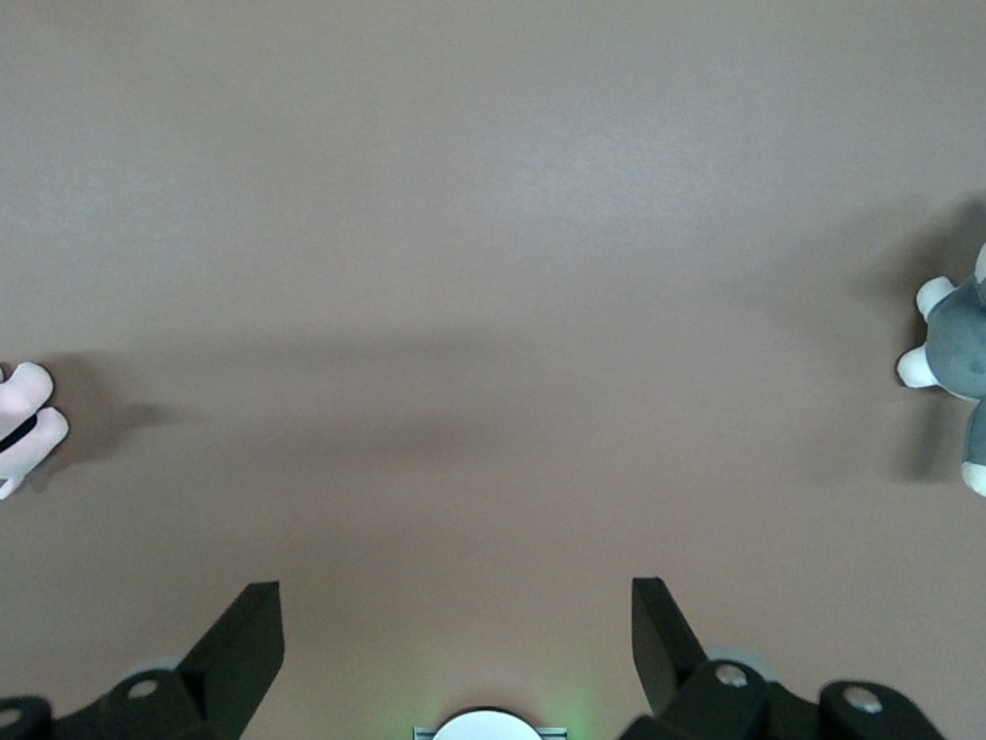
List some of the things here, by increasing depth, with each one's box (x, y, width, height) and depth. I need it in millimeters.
1. gray plush toy: [897, 245, 89, 251]; 548 mm
2. white plush toy: [0, 362, 69, 138]; 610 mm

